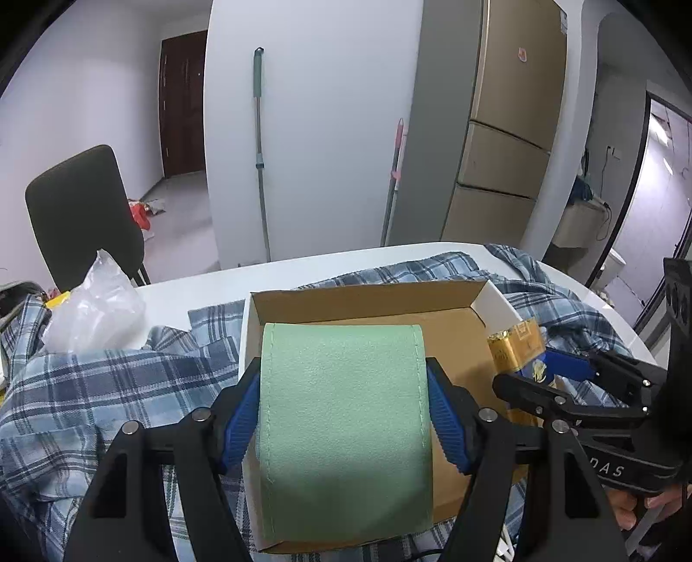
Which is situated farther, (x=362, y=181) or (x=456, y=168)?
(x=362, y=181)

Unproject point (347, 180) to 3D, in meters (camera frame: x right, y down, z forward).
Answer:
(0.011, -0.541, 1.218)

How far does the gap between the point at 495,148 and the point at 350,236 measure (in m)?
0.880

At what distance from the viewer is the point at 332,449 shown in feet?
0.275

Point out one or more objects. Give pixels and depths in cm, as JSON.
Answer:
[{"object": "open box", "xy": [372, 303], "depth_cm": 23.9}, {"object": "bench", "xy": [195, 283], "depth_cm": 27.6}, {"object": "green pouch", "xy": [346, 432], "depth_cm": 8.8}]

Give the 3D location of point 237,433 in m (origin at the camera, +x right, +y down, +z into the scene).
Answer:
(-0.034, 0.045, 0.071)

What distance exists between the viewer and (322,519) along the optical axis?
2.69 inches

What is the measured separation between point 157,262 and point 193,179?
202.9 cm

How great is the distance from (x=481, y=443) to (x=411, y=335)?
5.9 centimetres

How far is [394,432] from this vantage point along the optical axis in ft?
0.294

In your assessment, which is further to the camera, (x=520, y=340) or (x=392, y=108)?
(x=392, y=108)

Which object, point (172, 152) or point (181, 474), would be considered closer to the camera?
point (181, 474)

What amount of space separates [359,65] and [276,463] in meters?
1.315

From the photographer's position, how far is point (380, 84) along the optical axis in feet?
3.066

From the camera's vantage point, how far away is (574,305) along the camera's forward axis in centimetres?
23.8

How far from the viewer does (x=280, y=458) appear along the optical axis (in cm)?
7.9

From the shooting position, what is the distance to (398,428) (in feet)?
0.297

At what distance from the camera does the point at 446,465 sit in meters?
0.149
